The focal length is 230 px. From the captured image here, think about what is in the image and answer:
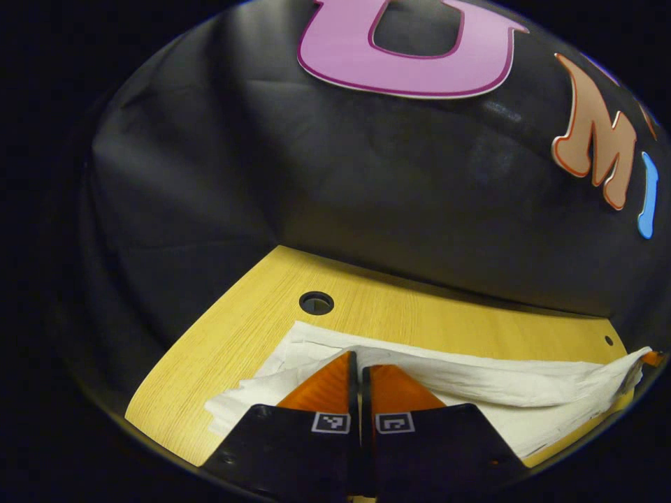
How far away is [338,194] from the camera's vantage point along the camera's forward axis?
0.984ft

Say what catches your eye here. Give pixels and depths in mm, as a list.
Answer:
- wooden bench [245, 335]: 258 mm
- black cloth wall [370, 181]: 275 mm
- light wood tabletop [406, 314]: 332 mm

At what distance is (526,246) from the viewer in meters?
0.255

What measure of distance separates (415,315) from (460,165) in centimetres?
26.3

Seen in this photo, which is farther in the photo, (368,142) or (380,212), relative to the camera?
(380,212)

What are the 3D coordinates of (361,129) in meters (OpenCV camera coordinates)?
(0.026, -0.168, 0.233)

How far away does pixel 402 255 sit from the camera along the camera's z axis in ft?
1.118

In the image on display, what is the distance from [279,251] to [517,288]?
18.79 inches

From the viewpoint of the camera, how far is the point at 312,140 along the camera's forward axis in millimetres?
257

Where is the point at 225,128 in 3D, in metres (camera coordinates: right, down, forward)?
(-0.179, -0.215, 0.268)

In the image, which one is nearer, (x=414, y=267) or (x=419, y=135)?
(x=419, y=135)

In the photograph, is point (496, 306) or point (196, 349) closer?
point (196, 349)

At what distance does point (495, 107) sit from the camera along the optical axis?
159 mm

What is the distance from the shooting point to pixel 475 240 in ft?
0.924

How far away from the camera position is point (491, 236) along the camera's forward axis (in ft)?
0.879

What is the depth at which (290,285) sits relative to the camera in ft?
1.197

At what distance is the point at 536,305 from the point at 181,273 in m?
0.768

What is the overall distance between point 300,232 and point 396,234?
16.2cm
